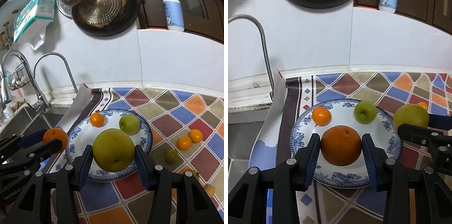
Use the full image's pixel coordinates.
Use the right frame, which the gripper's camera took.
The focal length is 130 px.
Depth of the small mandarin at (321, 116) from the viewer (mm)?
~258 millimetres.
Depth of the green apple at (365, 112) from the viewer (mm)?
~263 millimetres.
Depth of the blue-and-white plate at (385, 137) from the viewer (mm)?
~248 millimetres.
Can you estimate how wide the green apple at (365, 112) actually is (mm)?
~49 millimetres.
is the small mandarin at (321, 116) thinner than 90 millimetres across
Reply YES or NO.
YES.
